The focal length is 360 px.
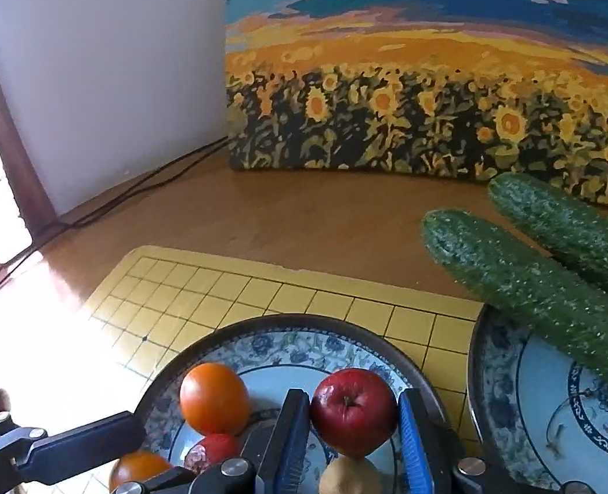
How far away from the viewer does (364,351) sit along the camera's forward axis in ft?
0.519

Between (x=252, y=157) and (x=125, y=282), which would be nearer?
(x=125, y=282)

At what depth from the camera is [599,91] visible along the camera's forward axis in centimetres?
20.4

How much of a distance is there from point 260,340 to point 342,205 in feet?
0.483

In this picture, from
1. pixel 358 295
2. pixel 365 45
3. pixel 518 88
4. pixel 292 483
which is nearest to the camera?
pixel 292 483

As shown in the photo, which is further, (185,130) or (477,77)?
(185,130)

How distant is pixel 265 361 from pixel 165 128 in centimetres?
37.4

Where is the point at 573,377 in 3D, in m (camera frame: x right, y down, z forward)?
(0.127, 0.058, 0.125)

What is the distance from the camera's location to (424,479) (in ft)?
0.213

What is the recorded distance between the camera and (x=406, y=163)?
0.303 m

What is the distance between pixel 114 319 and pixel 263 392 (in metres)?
0.140

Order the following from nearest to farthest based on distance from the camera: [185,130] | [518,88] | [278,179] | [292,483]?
[292,483] → [518,88] → [278,179] → [185,130]

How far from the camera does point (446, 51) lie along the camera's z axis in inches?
10.02

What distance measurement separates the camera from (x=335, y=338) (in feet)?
0.548

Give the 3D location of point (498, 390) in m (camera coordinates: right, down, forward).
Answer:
(0.083, 0.060, 0.127)

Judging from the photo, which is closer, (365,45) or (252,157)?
(365,45)

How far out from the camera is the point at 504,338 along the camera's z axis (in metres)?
0.147

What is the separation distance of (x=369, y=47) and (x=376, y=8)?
40 millimetres

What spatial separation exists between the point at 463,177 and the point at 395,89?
98 mm

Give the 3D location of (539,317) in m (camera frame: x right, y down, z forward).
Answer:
(0.094, 0.025, 0.119)

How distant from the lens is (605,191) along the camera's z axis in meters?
0.228

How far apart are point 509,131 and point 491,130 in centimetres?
1.6

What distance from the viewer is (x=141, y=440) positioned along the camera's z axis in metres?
0.123
